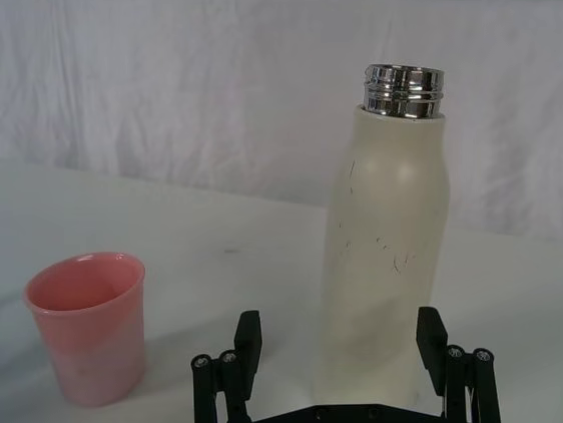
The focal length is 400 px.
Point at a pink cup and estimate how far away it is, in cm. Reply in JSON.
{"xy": [92, 353], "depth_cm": 24.2}
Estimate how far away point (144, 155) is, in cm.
69.5
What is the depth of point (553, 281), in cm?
44.1
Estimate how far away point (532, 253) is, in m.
0.500
